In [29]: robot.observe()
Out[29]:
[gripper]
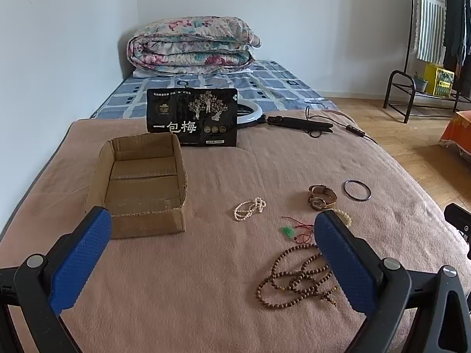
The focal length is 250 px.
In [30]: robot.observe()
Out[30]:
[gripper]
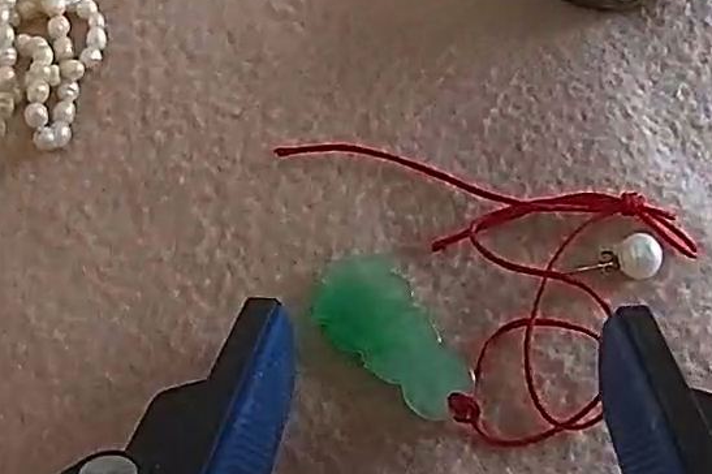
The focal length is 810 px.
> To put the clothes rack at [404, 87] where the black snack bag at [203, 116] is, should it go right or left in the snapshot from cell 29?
Left
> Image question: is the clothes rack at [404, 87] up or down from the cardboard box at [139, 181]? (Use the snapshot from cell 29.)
Up
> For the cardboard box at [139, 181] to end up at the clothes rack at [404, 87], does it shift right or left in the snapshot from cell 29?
Right
